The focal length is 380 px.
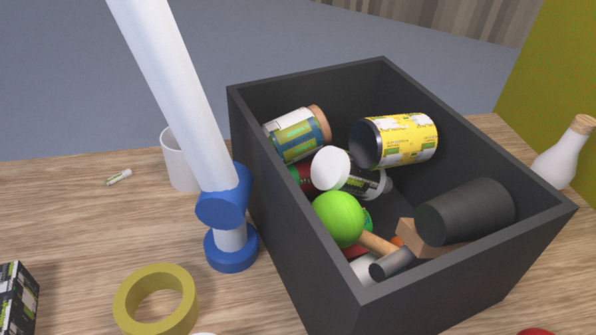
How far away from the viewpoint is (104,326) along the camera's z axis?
537 millimetres

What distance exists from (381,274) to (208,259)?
0.271 m

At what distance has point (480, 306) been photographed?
552 mm

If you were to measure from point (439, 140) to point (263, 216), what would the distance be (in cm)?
30.4

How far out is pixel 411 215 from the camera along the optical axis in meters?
0.710

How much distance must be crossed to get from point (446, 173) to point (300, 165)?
9.38 inches

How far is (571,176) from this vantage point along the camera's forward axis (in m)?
0.599

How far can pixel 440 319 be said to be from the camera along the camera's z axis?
49.8 centimetres

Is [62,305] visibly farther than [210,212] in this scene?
Yes

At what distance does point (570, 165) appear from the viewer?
1.937ft

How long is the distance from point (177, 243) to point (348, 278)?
1.238 ft

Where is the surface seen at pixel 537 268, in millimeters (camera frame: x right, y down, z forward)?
(400, 169, 641)

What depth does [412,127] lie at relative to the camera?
1.738 ft

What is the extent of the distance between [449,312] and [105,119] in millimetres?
2297

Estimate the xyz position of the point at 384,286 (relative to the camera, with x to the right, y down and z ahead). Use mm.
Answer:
(81, 111, 358)

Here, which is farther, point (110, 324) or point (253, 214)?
point (253, 214)

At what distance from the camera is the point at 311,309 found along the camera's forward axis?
1.611 ft

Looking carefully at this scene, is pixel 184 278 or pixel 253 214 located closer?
pixel 184 278

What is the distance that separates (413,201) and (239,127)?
354 millimetres

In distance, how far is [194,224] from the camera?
67.4 centimetres

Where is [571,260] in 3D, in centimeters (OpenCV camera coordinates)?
(46.7, 16.0, 65.5)
